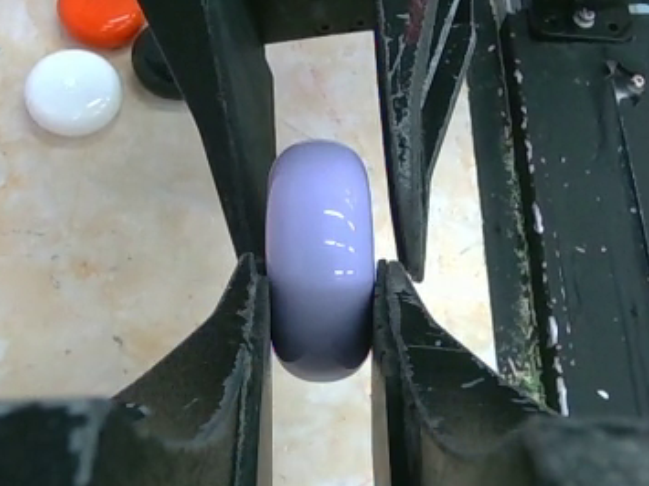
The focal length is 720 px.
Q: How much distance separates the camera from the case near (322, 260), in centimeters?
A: The depth is 12.5 cm.
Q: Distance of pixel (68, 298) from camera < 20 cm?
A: no
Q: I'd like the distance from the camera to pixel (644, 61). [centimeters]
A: It's 44.6 cm away.
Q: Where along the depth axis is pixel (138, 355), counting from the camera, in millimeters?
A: Approximately 342 mm.
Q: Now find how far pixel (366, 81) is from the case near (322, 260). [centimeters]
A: My estimate is 31.0 cm.
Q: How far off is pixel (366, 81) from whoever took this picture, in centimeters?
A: Approximately 41.8 cm.
